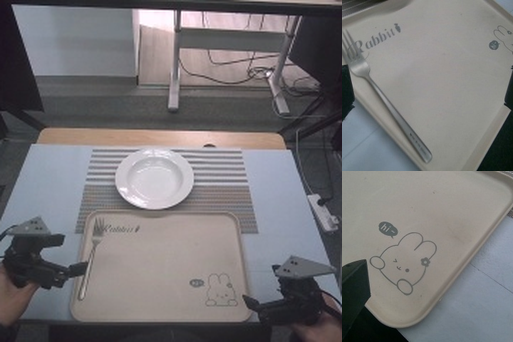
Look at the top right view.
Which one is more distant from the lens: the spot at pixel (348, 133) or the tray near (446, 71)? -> The tray near (446, 71).
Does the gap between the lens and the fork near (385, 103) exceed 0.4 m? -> No.
